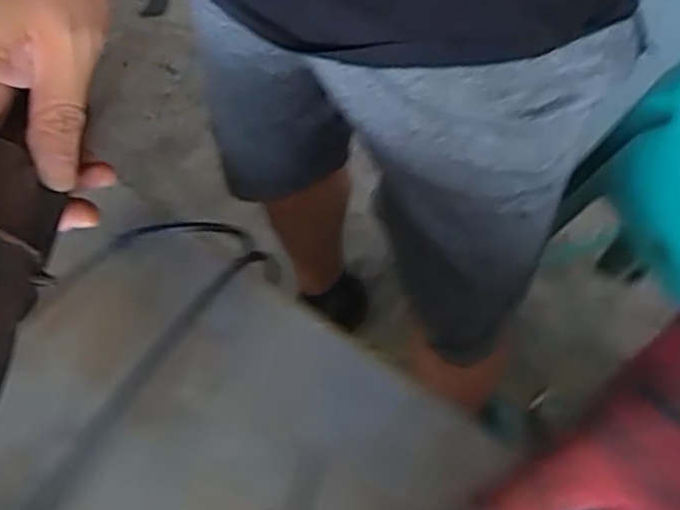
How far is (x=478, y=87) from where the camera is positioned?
510mm

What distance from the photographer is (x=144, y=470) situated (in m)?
0.398

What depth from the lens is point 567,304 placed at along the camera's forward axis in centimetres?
125.8

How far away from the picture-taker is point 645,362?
1.102 ft

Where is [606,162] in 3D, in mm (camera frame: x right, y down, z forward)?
(224, -84, 643)

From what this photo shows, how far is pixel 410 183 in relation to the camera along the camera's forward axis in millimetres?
586

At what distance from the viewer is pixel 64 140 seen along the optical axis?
29.4 cm

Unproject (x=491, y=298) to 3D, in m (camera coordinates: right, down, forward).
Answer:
(0.123, 0.031, 0.635)

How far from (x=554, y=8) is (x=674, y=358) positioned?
221mm

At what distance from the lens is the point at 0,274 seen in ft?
0.819

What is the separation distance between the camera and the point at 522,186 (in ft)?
1.855

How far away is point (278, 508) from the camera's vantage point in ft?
1.301

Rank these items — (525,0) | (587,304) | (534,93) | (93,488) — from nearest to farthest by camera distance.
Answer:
1. (93,488)
2. (525,0)
3. (534,93)
4. (587,304)

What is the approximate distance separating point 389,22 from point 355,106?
0.100m

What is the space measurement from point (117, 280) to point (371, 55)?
0.749 feet

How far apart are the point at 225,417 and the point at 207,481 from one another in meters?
0.033

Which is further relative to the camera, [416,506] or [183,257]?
[183,257]

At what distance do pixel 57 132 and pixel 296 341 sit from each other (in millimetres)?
194

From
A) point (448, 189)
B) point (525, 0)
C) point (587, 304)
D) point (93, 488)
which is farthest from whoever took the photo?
point (587, 304)

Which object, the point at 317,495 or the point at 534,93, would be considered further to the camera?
the point at 534,93

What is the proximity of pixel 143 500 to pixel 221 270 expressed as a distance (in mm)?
132

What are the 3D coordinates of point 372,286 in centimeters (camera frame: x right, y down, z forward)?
(4.7, 4.3, 121.4)
